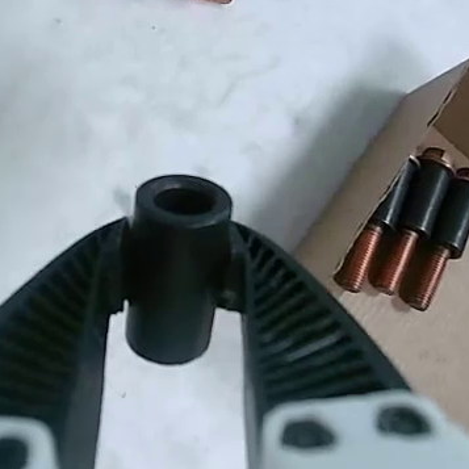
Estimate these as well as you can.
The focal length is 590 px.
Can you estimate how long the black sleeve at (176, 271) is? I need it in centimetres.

~4.2 centimeters.

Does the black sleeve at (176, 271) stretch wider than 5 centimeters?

No.

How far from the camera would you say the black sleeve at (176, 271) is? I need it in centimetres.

~12.0 centimeters.

